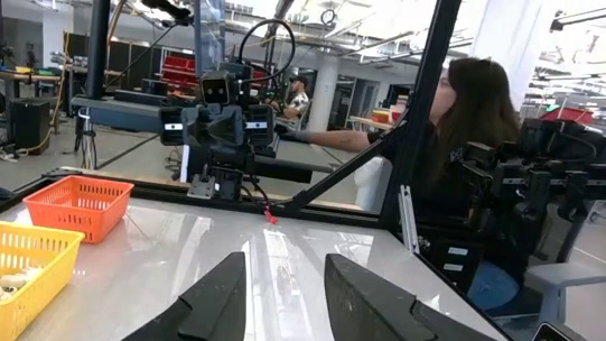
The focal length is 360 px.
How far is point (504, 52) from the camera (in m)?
3.149
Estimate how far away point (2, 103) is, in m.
4.170
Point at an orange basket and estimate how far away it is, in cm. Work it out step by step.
Location: (65, 206)
Opposite edges: (24, 200), (122, 215)
Apparent size = √((122 − 24)² + (215 − 200)²) = 99 px
Real size ≈ 14.1 cm
Distance = focal length × real size / apparent size = 360 × 14.1 / 99 = 51.3 cm
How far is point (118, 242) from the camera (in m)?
0.537
